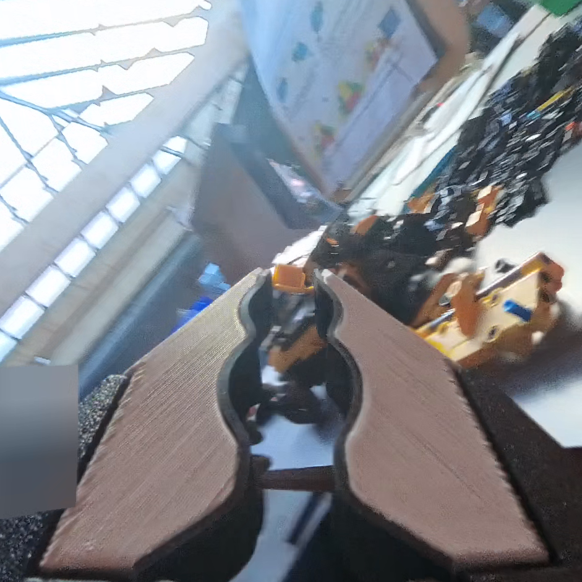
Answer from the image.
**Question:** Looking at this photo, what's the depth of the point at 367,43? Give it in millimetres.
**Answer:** 635

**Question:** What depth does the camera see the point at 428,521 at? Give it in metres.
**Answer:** 0.066

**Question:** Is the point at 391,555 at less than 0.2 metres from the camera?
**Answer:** yes

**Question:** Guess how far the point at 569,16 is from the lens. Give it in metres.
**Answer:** 0.496

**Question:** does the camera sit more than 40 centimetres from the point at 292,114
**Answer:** yes

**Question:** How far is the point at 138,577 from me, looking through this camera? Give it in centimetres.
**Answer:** 6.0

